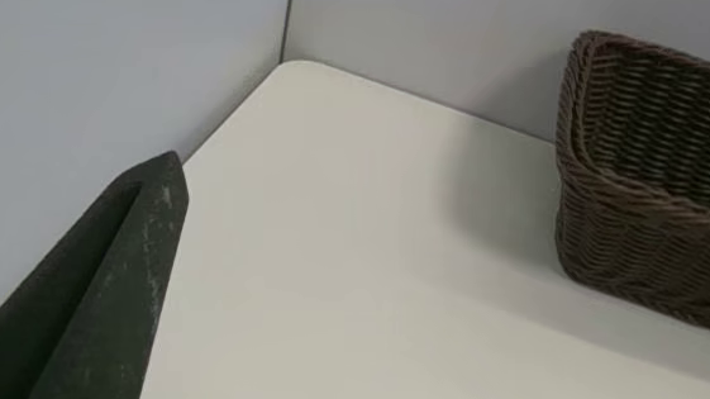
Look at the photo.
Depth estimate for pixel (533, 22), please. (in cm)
60.2 centimeters.
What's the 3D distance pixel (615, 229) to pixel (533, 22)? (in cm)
20.6 centimeters.
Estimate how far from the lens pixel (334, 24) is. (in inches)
25.9 inches.
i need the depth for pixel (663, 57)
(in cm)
56.6 centimeters.
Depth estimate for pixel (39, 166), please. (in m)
0.406 meters.
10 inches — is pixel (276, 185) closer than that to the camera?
No.
